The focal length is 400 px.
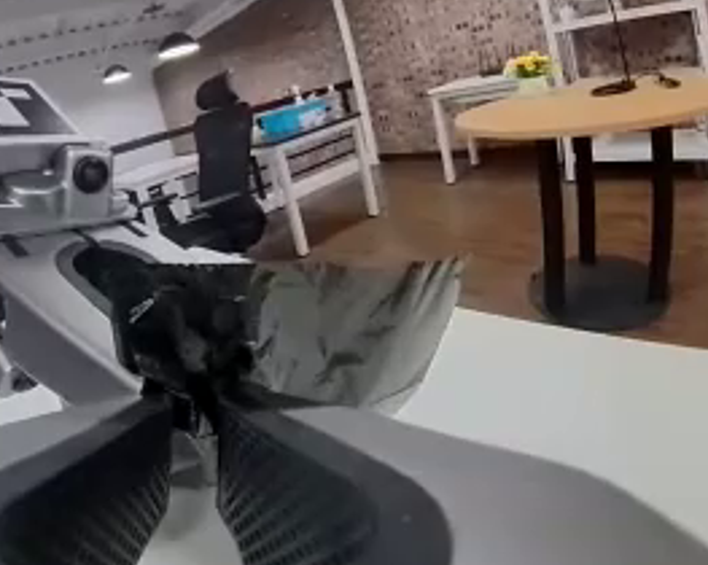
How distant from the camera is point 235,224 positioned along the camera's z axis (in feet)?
5.878

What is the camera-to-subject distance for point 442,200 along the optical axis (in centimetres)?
309.0

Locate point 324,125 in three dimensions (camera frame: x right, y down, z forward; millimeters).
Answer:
(-154, -1012, 2545)

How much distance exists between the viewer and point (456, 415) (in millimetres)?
303

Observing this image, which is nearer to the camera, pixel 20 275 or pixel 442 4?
pixel 20 275

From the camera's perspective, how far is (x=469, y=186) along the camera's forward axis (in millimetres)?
3203

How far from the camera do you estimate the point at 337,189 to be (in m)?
3.920

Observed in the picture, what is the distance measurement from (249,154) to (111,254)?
5.832 ft

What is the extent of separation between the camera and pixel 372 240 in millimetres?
2673

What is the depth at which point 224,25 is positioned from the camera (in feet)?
16.091

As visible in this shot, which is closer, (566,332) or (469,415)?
(469,415)

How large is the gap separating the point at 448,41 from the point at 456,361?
3.908 metres

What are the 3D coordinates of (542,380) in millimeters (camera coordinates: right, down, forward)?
(139, 73, 313)

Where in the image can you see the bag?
(343,326)

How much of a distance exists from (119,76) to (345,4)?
10.262 feet

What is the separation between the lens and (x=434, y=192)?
10.753 feet

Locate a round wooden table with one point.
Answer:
[628,111]

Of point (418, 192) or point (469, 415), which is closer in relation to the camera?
point (469, 415)

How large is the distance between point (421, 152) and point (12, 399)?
14.104 feet
